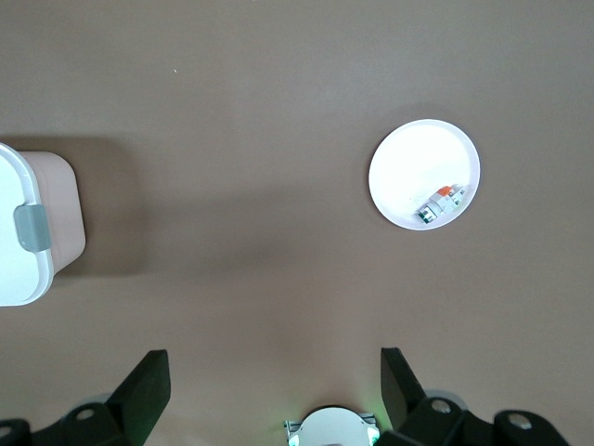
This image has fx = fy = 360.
plate pixel = 418,167
the spot at 226,351 distance to camera = 0.707 m
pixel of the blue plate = not found
